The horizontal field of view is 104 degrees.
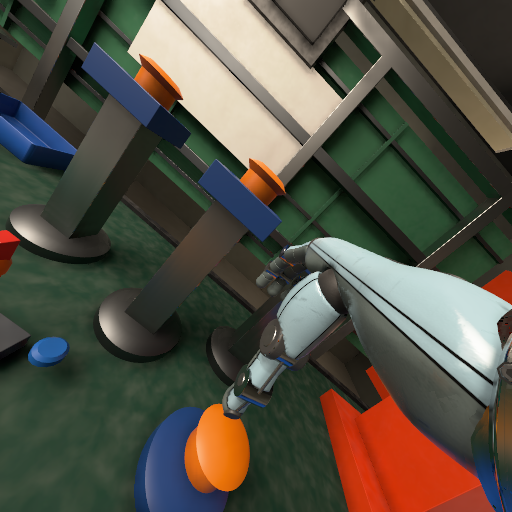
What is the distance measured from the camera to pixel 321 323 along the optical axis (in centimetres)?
10.1

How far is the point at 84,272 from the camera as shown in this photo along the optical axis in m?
0.595

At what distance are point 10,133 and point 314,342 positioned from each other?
4.003ft

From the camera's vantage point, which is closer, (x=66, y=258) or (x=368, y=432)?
(x=66, y=258)

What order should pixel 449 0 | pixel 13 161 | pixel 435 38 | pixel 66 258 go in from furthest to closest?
pixel 449 0, pixel 435 38, pixel 13 161, pixel 66 258

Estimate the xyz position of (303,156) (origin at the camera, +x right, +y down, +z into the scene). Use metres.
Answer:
(0.347, -0.728, 1.450)

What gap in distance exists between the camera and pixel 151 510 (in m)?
0.324

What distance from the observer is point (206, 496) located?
0.377 m

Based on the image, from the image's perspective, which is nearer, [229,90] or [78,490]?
[78,490]

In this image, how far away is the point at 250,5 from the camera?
1.285 meters

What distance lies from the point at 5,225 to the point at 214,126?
1337 millimetres

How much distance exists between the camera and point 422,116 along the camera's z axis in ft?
4.563

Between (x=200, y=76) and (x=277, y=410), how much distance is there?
2.013 m

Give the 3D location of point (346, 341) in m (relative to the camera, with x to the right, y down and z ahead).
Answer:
(1.938, 1.831, 4.247)

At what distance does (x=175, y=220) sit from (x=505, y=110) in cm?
416.8

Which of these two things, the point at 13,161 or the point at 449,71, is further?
the point at 449,71

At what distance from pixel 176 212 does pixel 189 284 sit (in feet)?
12.208

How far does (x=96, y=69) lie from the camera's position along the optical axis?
1.427 ft

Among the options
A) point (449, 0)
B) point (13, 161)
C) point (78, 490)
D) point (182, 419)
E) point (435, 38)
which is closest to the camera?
point (78, 490)

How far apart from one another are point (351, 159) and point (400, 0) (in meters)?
1.405

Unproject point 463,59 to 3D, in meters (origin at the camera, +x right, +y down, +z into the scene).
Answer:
(1.731, -1.640, 1.655)

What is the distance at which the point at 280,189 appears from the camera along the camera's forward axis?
1.448 ft

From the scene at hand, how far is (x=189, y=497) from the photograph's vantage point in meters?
0.360
